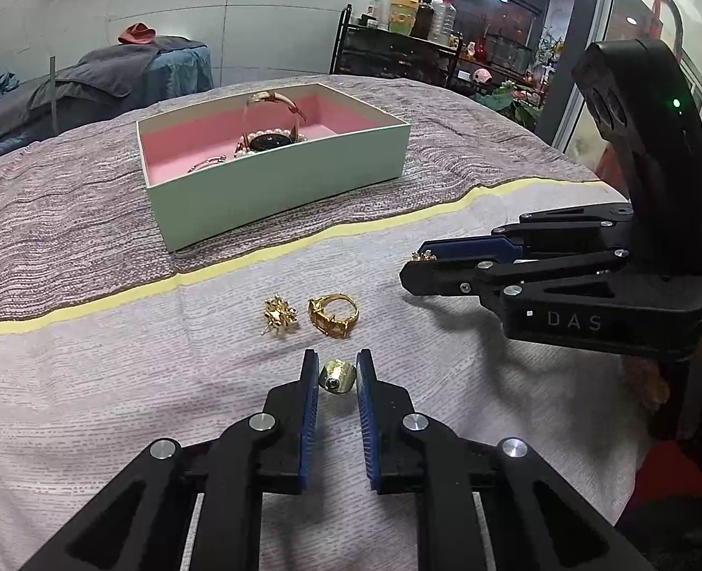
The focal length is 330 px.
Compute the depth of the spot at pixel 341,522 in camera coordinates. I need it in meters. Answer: 0.094 meters
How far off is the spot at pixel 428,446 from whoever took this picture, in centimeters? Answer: 7.2 centimeters
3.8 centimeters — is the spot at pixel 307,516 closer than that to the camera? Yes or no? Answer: no
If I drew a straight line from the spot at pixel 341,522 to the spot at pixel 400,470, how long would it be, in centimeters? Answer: 4.9 centimeters
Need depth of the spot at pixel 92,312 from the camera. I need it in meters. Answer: 0.141 meters
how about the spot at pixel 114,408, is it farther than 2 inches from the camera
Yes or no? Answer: yes
